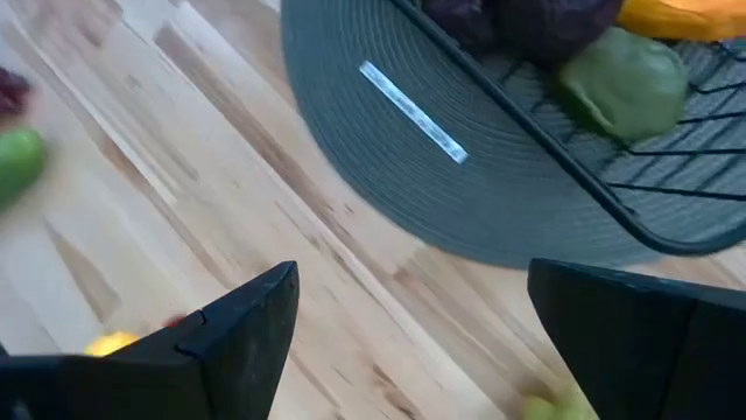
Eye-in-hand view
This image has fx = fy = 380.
Current distance from fingertips to the green fruit at (21, 145)? Reply in plain English.
=> The green fruit at (21, 145) sits 38.6 cm from the gripper's fingertips.
